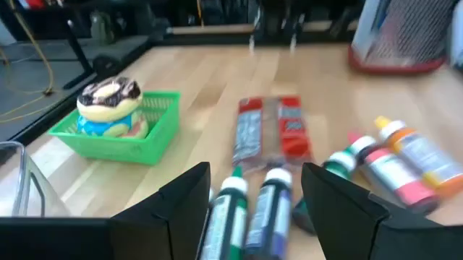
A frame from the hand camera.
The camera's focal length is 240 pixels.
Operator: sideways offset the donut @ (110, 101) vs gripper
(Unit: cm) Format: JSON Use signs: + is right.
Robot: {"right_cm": -16.7}
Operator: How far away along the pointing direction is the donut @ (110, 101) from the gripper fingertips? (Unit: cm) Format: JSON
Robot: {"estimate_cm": 19.4}
